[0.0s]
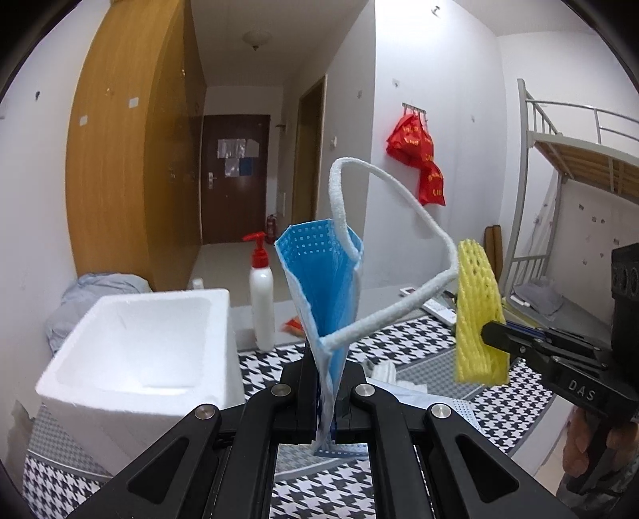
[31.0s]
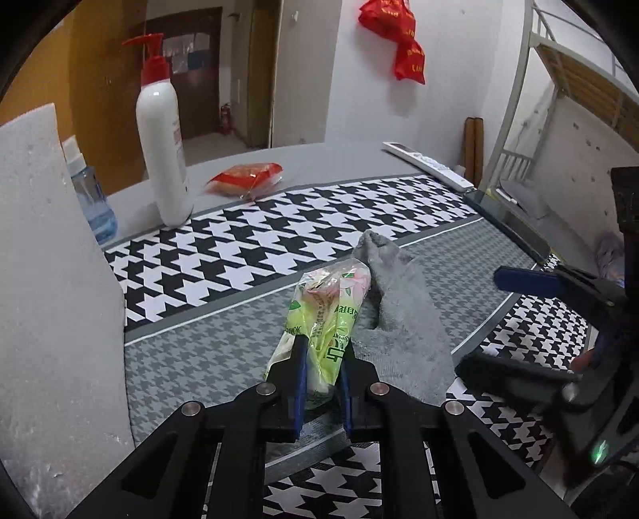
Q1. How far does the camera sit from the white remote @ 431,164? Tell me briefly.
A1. It's 0.37 m away.

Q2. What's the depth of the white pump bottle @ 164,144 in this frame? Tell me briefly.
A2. I'd say 0.15 m.

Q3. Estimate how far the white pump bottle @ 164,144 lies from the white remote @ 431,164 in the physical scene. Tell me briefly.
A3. Looks like 0.40 m.

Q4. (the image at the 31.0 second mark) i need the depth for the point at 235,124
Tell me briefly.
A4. Depth: 2.65 m.

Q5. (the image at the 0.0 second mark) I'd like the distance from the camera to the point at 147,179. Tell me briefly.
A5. Estimated at 1.04 m.

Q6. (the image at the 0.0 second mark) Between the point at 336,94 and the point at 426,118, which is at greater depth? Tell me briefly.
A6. The point at 336,94 is deeper.

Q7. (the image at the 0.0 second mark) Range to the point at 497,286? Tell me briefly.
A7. Somewhere near 0.16 m.

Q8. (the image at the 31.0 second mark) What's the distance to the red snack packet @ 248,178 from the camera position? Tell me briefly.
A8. Roughly 0.25 m.

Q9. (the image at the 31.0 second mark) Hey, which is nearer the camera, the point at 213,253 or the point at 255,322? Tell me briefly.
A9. Looks like the point at 255,322.

